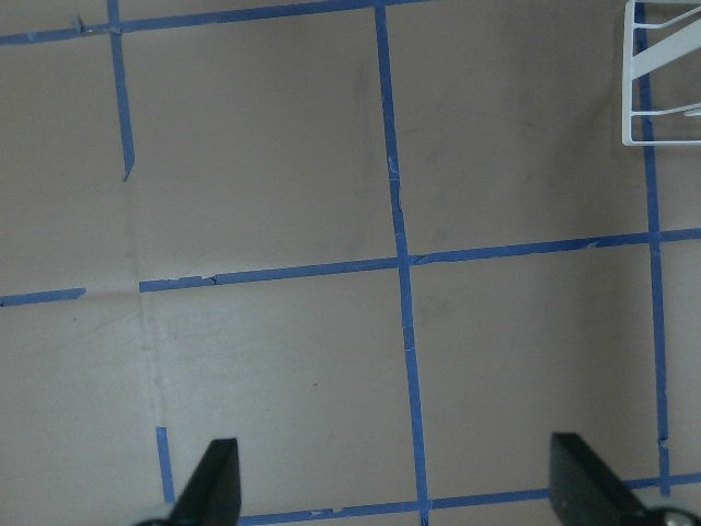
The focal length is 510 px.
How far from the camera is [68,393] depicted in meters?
0.489

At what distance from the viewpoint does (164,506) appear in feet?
1.633

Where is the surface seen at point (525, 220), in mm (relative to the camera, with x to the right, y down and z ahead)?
(161, -40, 478)

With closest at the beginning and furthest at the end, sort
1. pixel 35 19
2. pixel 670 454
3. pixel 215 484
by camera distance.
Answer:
1. pixel 215 484
2. pixel 35 19
3. pixel 670 454

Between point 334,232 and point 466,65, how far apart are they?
0.195m

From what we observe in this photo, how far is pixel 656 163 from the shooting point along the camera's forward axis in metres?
0.474

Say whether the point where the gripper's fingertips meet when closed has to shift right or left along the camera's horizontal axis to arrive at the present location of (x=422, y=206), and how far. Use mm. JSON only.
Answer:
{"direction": "right", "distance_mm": 53}

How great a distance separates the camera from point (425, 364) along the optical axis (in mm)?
488

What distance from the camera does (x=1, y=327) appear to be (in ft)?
1.586

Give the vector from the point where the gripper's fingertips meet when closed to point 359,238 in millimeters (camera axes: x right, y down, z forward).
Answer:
(-5, -81, 318)

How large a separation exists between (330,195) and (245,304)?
13.0 cm

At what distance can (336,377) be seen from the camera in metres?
0.489

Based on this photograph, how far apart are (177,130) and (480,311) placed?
329 mm

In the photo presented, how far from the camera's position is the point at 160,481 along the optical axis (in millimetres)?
496

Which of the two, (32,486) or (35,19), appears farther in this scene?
(32,486)

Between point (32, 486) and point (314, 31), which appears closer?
point (314, 31)

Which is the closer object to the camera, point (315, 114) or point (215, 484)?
point (215, 484)

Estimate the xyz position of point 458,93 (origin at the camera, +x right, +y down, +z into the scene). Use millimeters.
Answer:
(97, -156, 469)

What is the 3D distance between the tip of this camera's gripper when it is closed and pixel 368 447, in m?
0.355

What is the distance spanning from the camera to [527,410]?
49.1 cm

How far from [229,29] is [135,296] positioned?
0.263 m

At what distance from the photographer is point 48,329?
484 mm

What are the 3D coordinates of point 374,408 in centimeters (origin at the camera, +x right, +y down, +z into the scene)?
(2.0, 14.0, 49.1)

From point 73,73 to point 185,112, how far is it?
0.355 ft

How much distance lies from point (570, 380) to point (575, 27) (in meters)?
0.329

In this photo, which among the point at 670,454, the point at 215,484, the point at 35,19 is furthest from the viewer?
the point at 670,454

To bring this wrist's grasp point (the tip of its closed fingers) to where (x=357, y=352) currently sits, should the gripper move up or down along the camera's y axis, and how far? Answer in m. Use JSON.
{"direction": "down", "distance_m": 0.028}
